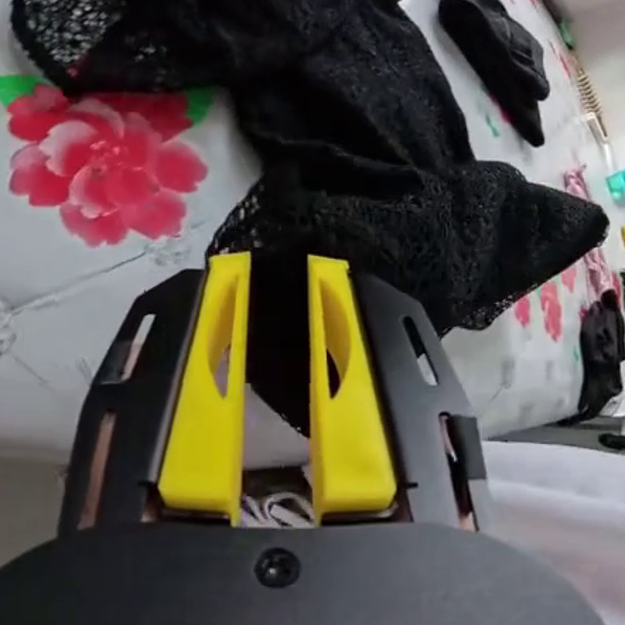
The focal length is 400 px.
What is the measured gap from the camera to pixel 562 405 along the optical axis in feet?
2.984

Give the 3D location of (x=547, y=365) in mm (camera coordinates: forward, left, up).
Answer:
(826, -539, -134)

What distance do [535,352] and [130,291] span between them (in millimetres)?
794

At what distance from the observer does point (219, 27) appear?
284 millimetres

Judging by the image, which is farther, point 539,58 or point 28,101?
point 539,58

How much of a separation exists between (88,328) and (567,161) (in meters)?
1.576

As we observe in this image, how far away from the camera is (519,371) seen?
0.715 m

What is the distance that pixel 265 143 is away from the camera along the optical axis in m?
0.360

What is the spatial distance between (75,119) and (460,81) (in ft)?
2.392

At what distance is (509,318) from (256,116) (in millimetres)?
583

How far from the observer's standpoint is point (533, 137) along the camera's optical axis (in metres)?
0.887

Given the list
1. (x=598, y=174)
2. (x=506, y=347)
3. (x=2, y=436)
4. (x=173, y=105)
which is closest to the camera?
(x=2, y=436)

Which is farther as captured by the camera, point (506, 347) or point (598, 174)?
point (598, 174)

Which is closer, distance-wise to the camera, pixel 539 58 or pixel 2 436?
pixel 2 436

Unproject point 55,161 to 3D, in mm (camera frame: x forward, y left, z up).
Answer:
(248, 196, 109)

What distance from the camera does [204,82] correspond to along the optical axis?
0.987ft

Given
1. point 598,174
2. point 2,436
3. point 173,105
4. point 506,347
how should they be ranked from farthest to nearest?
1. point 598,174
2. point 506,347
3. point 173,105
4. point 2,436

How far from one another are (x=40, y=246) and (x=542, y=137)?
1107 mm

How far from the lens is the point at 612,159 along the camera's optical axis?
6.399 ft

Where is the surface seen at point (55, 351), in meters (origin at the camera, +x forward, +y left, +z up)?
(0.242, 0.177, -0.032)

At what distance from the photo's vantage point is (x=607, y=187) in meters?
1.841

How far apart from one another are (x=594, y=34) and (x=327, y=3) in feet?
9.746

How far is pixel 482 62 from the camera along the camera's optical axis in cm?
73.6
